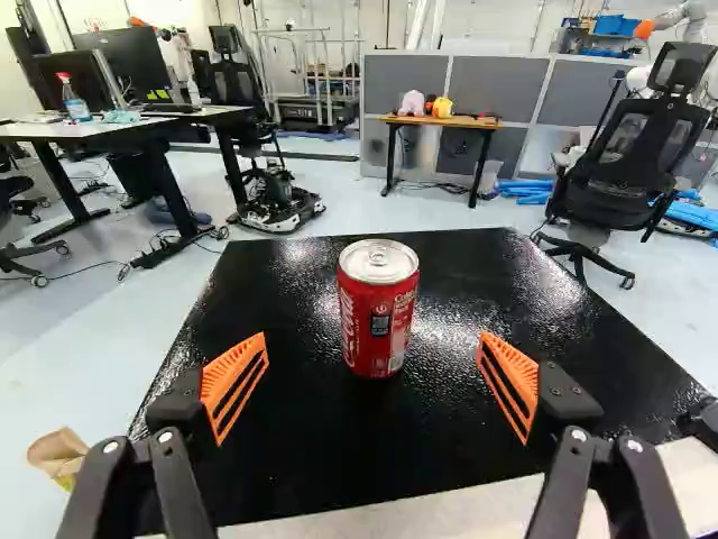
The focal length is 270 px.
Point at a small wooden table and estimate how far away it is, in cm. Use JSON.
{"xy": [440, 122], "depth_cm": 218.8}
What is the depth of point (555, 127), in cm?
251.6
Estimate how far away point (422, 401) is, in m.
0.212
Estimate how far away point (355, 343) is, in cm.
20.8
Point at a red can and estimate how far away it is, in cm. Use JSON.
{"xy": [380, 309], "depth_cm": 18.2}
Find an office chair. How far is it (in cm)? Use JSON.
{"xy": [634, 152], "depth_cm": 122.5}
